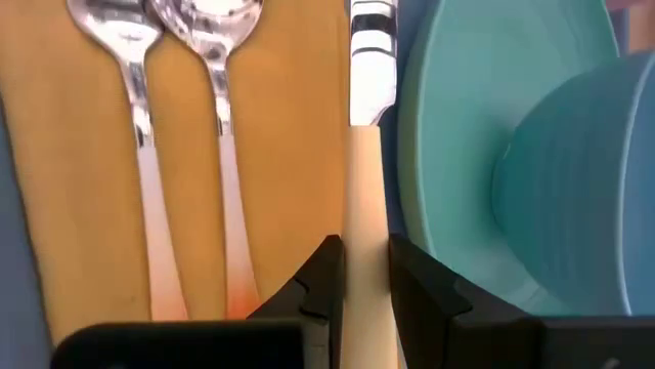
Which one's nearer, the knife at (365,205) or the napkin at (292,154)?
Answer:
The knife, it seems.
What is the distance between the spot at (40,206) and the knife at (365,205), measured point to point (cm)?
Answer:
Best guess: 8.6cm.
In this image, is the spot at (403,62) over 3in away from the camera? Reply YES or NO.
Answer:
YES
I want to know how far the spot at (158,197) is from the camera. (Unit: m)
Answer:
Roughly 0.105m.
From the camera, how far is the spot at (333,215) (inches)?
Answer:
Depth: 5.7in.
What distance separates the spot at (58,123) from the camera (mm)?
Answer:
It's about 88mm away.
